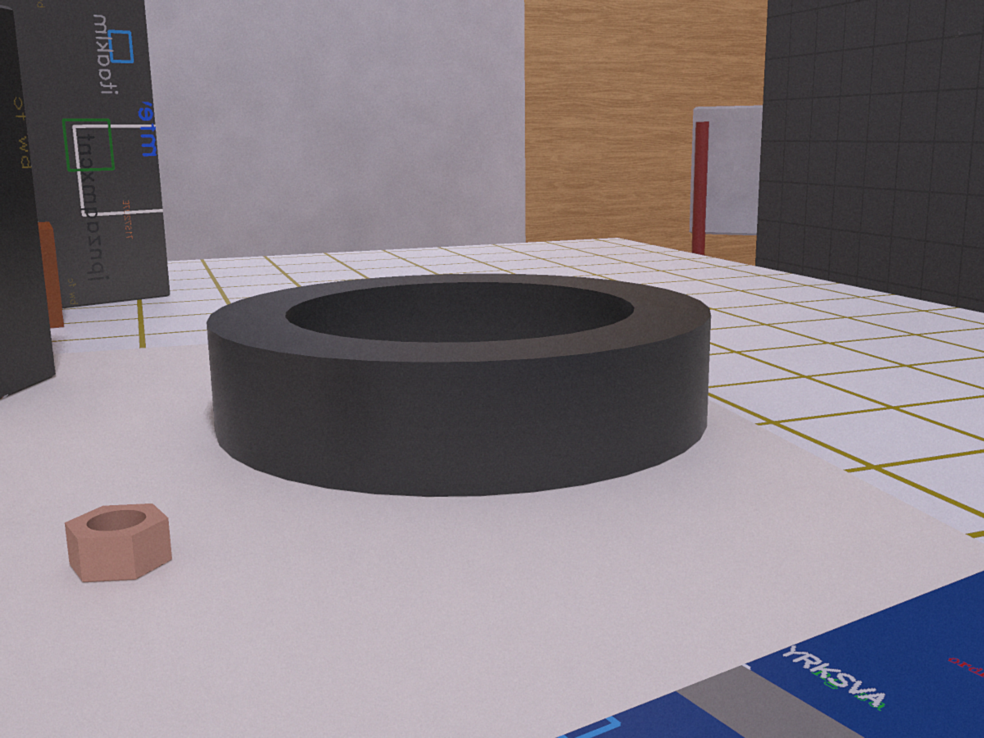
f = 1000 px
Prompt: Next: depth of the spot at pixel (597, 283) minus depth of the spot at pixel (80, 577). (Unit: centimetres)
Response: around 11.0 cm

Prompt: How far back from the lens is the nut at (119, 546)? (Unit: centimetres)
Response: around 14.1 cm

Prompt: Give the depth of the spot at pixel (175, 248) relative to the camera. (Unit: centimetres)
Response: around 69.9 cm

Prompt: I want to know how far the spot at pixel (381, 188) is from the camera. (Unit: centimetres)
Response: around 73.9 cm

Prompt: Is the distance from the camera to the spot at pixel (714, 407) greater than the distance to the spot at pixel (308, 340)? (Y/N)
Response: Y

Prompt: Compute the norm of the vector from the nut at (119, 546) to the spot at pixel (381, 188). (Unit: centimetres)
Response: around 61.9 cm

